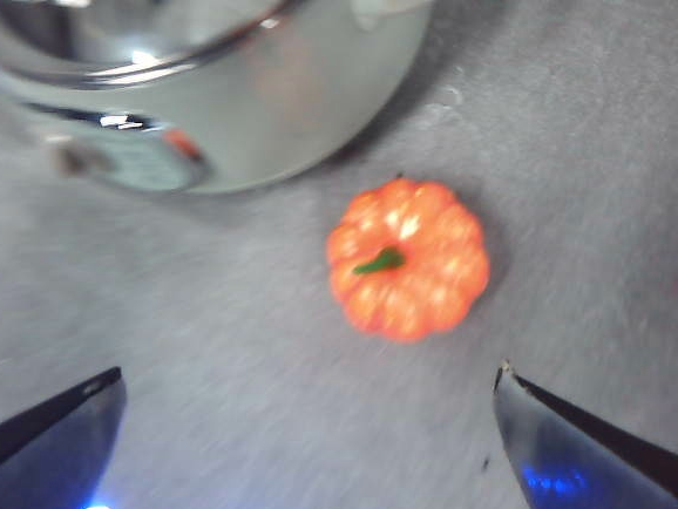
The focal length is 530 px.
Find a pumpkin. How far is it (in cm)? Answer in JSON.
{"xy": [408, 258], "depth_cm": 25.6}
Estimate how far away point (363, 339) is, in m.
0.30
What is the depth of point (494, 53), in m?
0.32
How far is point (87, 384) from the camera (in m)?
0.10
